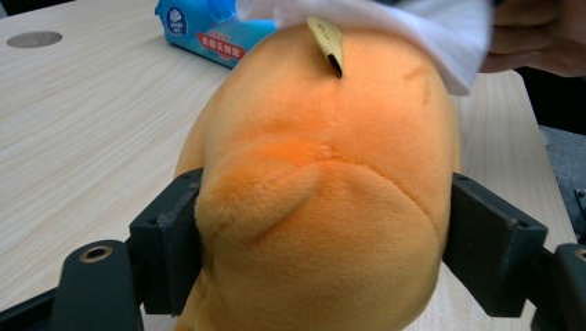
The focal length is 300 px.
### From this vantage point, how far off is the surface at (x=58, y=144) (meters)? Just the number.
0.211

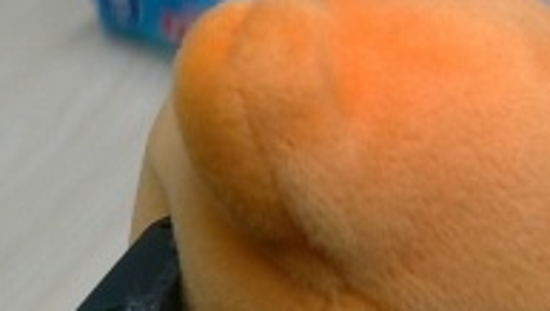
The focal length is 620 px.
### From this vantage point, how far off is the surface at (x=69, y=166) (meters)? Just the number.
0.312

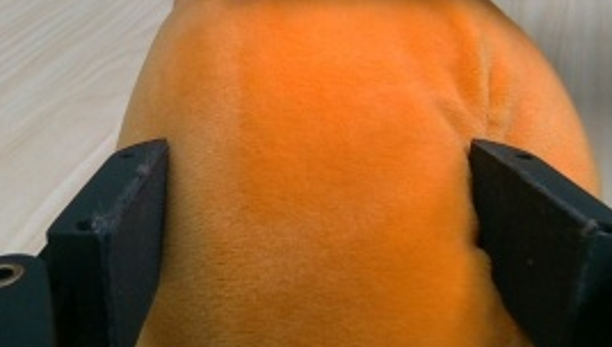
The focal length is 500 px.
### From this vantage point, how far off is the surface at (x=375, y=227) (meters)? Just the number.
0.083

